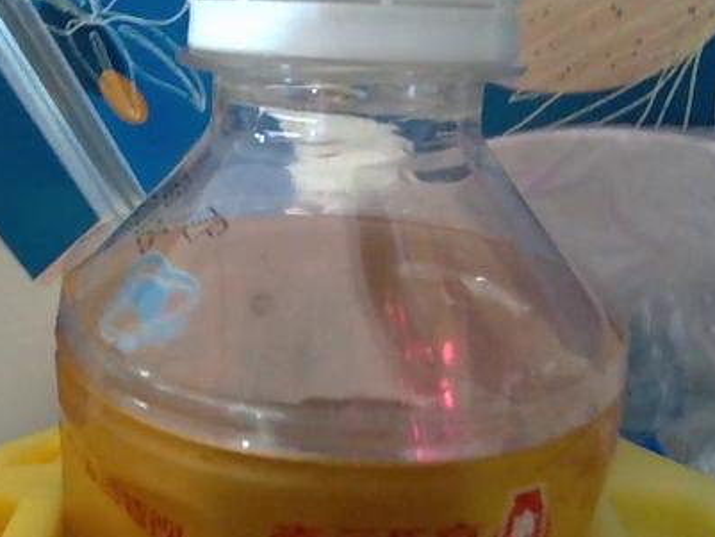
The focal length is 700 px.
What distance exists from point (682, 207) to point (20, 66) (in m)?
0.58

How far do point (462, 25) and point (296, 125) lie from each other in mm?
19

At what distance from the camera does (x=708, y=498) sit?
0.07 metres

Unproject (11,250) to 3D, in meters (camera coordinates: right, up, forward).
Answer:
(-0.347, 0.017, 0.676)

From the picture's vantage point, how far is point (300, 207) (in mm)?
66

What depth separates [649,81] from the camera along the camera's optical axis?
360mm

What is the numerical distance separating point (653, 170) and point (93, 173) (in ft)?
1.90

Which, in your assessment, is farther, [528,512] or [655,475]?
[655,475]

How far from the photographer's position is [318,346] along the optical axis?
0.06m

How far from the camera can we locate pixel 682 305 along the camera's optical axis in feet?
1.13

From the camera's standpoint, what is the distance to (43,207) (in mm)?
694

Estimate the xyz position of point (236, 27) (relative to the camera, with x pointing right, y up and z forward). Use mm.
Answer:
(-12, 23, 65)

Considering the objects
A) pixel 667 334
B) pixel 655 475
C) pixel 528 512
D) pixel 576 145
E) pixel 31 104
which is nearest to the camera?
pixel 528 512

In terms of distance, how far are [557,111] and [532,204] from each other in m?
0.09

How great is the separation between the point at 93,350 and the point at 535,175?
0.30 meters

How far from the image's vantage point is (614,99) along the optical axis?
14.86 inches

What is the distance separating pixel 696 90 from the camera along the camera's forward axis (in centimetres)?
35.1

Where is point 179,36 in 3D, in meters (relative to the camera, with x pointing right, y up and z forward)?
(-0.140, 0.182, 0.527)

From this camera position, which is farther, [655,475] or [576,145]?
[576,145]

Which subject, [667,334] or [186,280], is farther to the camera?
[667,334]

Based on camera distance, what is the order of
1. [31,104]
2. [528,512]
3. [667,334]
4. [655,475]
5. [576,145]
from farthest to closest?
[31,104] → [667,334] → [576,145] → [655,475] → [528,512]

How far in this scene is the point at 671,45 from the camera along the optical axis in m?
0.34

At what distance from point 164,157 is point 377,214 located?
64.2cm
